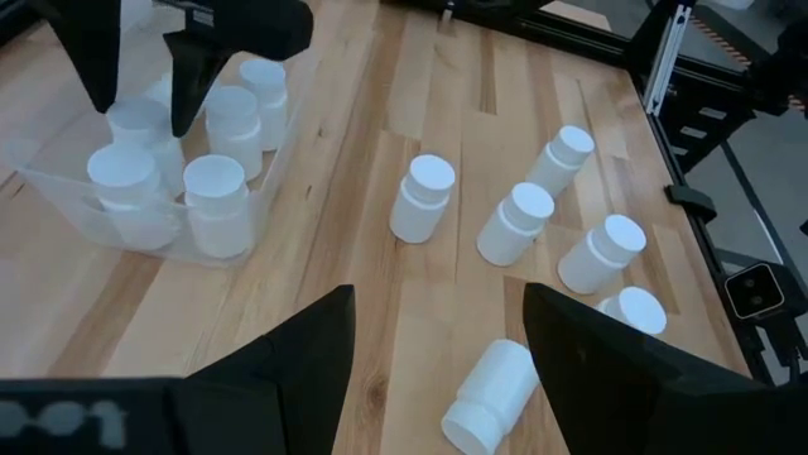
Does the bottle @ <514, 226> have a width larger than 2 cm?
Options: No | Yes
Yes

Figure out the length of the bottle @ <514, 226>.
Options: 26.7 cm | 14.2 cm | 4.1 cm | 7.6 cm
7.6 cm

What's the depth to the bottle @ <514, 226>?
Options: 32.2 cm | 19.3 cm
32.2 cm

